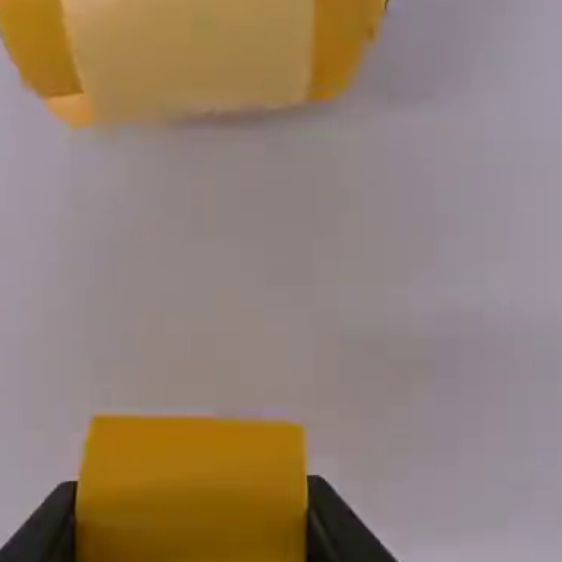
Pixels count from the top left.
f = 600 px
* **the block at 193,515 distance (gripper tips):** 15 millimetres.
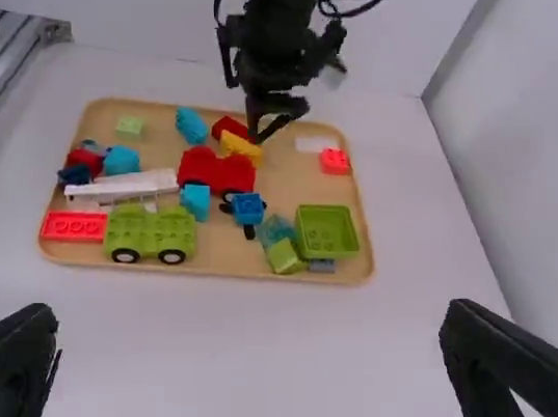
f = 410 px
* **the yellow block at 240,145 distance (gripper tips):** 450 millimetres.
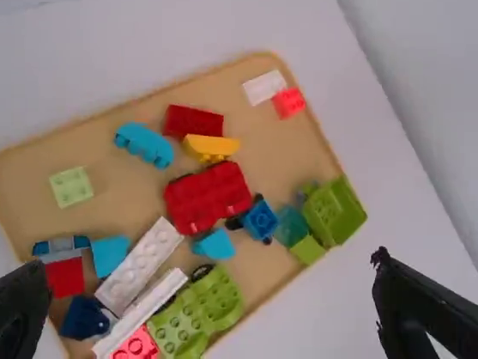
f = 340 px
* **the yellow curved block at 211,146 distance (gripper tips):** 272 millimetres.
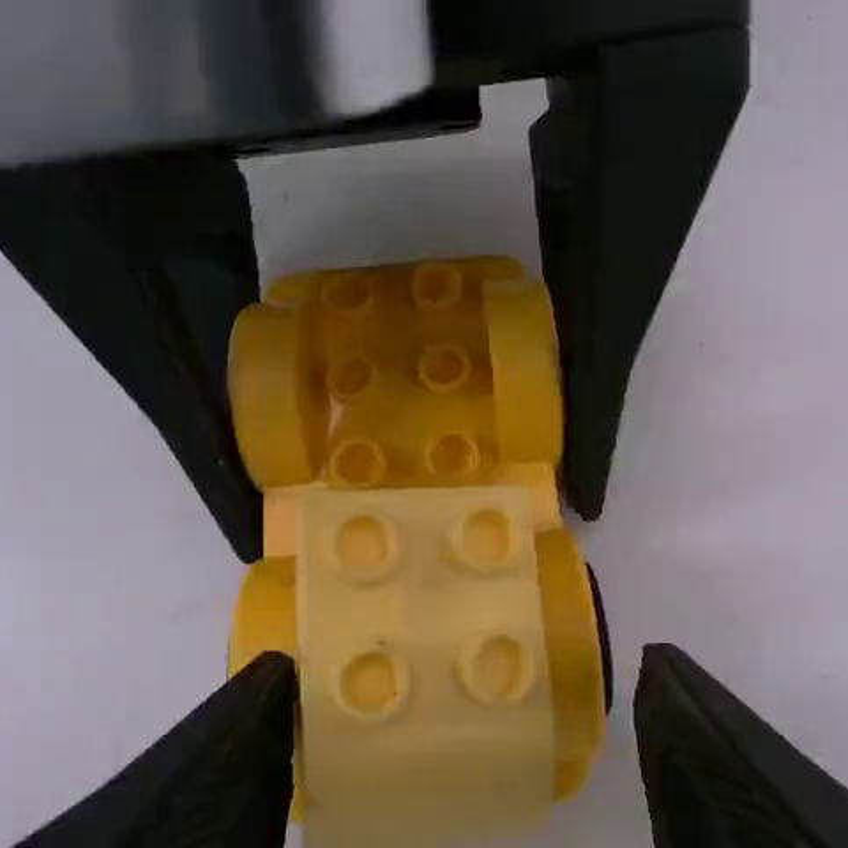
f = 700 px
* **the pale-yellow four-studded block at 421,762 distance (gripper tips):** 12 millimetres.
